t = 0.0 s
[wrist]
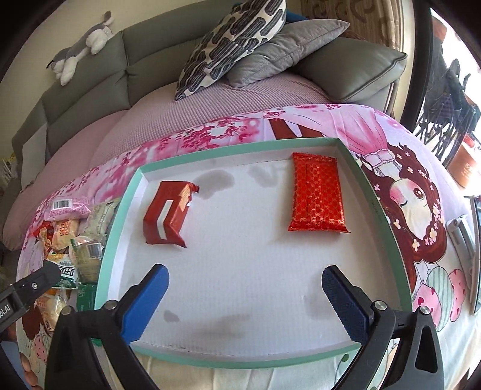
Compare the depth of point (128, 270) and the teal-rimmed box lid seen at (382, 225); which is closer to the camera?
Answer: teal-rimmed box lid seen at (382, 225)
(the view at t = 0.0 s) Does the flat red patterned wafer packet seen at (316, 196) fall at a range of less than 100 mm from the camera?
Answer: no
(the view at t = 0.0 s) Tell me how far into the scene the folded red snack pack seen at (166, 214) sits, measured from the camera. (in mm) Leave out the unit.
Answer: 179
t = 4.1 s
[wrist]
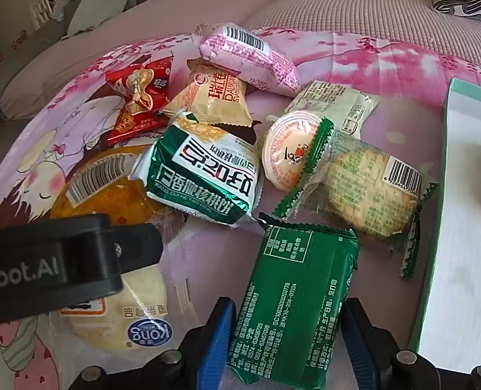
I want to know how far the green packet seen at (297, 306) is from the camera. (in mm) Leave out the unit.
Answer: 102
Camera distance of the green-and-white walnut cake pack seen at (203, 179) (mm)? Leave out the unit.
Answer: 126
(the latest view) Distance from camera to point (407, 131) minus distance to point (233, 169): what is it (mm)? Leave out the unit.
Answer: 36
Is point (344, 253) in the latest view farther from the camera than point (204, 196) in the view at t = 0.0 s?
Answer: no
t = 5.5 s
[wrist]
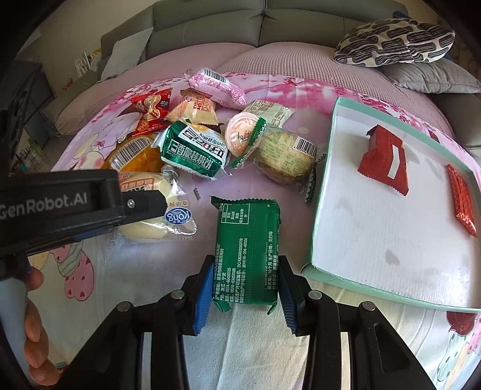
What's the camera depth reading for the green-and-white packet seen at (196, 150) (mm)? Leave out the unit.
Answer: 139
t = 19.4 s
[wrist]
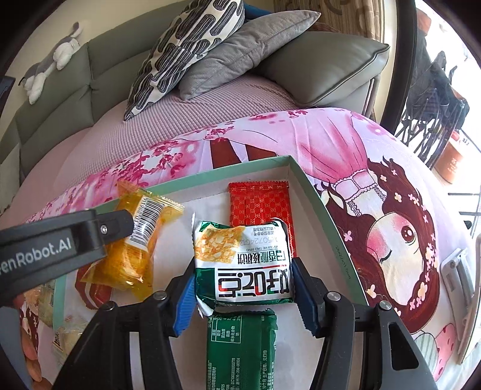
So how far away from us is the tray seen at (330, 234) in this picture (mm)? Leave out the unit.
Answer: 132
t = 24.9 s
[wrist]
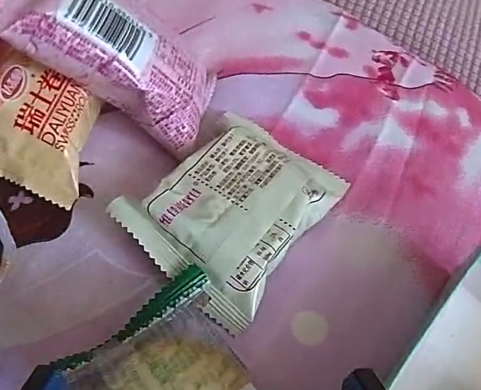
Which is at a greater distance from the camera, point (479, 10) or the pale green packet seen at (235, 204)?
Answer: point (479, 10)
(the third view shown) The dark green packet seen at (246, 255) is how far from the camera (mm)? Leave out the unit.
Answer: 110
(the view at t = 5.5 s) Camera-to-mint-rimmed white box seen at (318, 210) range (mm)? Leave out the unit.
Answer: 114
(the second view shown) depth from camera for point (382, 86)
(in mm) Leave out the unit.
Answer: 211
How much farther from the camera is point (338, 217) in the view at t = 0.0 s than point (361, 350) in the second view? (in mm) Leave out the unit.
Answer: 89
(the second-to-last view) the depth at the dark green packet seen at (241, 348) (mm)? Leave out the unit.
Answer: 88
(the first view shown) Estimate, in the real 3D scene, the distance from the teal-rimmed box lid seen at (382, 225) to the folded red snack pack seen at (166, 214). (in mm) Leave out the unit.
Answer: 217
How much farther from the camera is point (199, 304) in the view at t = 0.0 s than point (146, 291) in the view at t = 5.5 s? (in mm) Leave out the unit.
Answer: 22
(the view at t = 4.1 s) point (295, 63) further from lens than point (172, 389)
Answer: yes
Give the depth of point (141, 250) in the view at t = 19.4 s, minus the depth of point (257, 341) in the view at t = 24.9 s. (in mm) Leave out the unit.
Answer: -27
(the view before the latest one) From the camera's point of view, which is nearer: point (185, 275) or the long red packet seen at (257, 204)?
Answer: point (185, 275)
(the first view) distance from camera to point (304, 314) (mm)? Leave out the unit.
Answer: 132
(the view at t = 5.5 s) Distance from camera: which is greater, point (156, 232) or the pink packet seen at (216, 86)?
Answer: pink packet seen at (216, 86)
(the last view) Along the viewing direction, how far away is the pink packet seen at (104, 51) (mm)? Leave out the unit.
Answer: 150
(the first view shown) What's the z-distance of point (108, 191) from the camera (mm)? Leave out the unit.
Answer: 269
